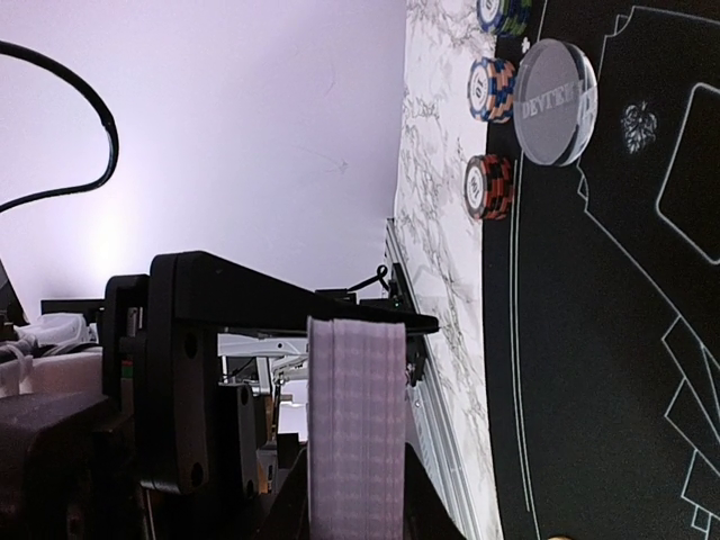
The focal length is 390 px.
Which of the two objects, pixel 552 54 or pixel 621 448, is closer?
pixel 621 448

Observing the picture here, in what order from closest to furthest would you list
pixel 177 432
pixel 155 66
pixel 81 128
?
pixel 177 432 → pixel 155 66 → pixel 81 128

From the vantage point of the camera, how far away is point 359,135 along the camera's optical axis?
1.987 feet

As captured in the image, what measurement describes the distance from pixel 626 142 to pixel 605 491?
5.39 inches

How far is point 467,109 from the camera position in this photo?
277 millimetres

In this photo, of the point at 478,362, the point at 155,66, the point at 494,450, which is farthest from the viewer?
the point at 155,66

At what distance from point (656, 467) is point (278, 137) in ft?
2.047

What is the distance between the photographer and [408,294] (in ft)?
1.720

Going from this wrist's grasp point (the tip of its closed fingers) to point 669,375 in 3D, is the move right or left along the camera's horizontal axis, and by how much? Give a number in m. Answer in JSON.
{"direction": "right", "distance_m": 0.103}

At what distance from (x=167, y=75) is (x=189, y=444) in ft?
1.995

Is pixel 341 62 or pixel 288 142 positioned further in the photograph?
pixel 288 142

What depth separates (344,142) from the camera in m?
0.612

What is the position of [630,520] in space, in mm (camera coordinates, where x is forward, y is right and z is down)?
(97, 105, 95)

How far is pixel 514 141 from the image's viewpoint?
0.203 meters

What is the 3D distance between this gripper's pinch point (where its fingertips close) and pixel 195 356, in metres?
0.055

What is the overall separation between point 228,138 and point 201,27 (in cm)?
19.2

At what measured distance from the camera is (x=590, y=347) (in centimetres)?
14.0

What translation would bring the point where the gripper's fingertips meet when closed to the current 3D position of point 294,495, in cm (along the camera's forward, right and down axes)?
(-2.4, -1.3, -0.5)

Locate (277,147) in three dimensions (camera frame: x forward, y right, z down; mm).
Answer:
(614, -121, -197)

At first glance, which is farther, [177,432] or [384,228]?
[384,228]

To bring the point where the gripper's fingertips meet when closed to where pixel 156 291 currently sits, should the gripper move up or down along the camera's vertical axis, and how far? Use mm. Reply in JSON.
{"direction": "up", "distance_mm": 45}

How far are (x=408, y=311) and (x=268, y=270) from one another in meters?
0.366

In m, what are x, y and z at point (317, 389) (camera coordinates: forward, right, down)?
(0.067, -0.006, 0.022)

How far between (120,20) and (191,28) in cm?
12.7

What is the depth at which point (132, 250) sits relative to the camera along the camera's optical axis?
0.732 meters

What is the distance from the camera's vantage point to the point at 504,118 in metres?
0.204

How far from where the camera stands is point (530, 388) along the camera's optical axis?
0.627 ft
